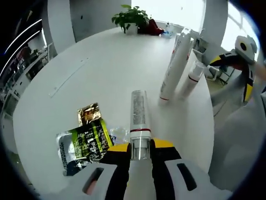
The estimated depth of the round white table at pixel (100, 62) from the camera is 35.0cm.
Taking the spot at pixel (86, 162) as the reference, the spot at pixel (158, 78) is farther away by 15.6cm.
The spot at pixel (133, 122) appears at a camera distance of 12.0cm.
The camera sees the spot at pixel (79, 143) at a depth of 15.5cm.
